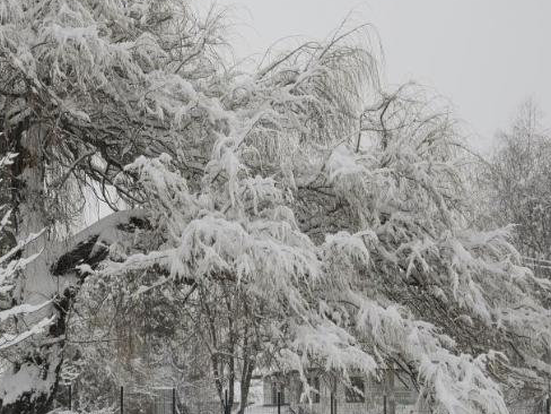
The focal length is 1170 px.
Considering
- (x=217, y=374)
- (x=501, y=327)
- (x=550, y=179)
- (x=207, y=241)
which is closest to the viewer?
(x=207, y=241)

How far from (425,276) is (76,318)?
585 cm

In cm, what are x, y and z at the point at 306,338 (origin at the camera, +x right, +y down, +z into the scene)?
(34, 149, 1356)

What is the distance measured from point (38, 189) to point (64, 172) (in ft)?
1.81

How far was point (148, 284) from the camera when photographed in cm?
1452

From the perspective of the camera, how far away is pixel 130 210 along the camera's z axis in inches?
589

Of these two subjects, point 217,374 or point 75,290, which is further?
point 217,374

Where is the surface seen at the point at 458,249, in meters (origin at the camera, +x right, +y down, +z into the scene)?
(2.24, 0.51, 14.89)

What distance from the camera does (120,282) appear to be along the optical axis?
1452 cm

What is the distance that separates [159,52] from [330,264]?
324 centimetres

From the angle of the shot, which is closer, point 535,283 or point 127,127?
point 127,127

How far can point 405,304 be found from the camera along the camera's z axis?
51.5 feet

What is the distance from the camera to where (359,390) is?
14.3 metres

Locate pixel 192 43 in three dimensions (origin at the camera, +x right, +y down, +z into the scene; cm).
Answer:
(-107, -212, 1510)

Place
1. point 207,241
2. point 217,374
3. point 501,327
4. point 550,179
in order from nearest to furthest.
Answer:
point 207,241 < point 501,327 < point 217,374 < point 550,179

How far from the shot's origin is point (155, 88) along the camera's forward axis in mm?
13949

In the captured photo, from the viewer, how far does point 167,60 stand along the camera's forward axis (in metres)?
14.5

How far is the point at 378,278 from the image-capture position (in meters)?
15.5

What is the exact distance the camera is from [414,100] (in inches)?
622

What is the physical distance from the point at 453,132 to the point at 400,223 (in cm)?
150

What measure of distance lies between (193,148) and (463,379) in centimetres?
420

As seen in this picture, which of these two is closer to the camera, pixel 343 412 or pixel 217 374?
pixel 217 374

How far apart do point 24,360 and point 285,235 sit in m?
4.00
